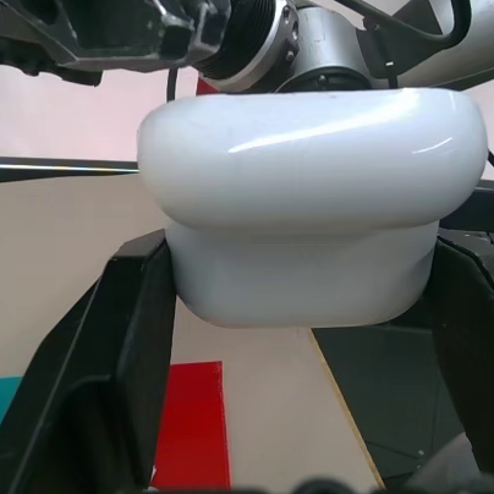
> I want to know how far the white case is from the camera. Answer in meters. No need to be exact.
0.07
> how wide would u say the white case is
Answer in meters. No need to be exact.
0.05
